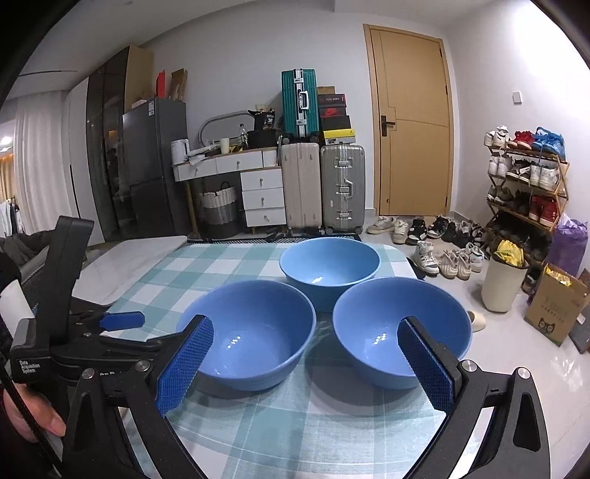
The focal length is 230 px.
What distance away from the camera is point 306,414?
0.212m

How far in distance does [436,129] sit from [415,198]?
2.671 feet

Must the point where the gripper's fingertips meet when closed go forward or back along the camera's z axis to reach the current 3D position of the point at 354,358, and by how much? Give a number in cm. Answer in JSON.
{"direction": "forward", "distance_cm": 6.5}

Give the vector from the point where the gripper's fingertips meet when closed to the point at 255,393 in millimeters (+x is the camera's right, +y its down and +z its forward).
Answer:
(-63, 135, 111)

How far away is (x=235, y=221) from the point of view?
6.448 ft

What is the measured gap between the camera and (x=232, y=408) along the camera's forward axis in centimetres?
21.8

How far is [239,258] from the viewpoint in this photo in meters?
0.583

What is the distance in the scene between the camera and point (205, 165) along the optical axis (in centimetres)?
165.8

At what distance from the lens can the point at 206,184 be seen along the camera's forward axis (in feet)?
6.917

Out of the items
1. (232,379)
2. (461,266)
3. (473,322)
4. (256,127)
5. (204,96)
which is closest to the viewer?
(232,379)

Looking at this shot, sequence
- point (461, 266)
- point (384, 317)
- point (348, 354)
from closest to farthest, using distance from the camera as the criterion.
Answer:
point (348, 354), point (384, 317), point (461, 266)

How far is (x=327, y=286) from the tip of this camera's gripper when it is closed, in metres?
0.170

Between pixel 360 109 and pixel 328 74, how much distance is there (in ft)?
1.605

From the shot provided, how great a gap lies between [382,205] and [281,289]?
2190 millimetres

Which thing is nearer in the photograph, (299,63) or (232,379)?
(232,379)

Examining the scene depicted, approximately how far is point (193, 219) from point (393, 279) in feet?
7.151

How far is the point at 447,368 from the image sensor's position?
0.064 metres

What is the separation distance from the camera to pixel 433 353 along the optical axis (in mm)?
75

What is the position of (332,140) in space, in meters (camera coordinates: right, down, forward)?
(0.217, -0.920, 1.645)

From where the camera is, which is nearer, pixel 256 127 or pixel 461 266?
pixel 461 266

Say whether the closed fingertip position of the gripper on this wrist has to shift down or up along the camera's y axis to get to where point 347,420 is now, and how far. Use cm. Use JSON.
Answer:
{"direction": "down", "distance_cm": 14.8}

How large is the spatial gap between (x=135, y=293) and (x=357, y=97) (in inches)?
89.80

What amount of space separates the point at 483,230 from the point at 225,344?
6.651ft

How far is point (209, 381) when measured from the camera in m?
0.253

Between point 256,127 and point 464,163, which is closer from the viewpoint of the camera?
point 256,127

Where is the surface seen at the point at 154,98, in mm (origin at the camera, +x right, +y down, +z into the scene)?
(-1354, -1413, 1310)

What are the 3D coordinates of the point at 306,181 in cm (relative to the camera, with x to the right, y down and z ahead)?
(1.0, -57.9, 169.6)
